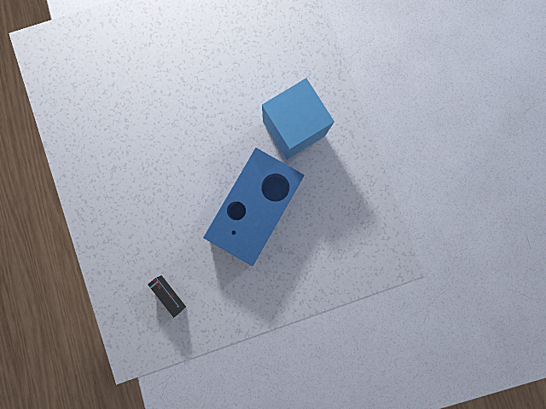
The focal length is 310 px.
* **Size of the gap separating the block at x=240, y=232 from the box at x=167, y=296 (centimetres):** 7.5
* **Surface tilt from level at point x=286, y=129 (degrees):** 0
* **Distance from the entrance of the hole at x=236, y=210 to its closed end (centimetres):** 3.1
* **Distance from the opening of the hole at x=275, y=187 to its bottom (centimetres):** 2.8
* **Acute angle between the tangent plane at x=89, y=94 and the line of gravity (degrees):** 90
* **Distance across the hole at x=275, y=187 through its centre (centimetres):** 3.3
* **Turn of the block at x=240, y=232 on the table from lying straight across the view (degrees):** 60
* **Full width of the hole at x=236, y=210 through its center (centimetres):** 2.2
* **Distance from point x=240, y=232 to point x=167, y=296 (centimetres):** 11.5
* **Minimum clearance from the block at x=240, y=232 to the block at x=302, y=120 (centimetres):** 1.2
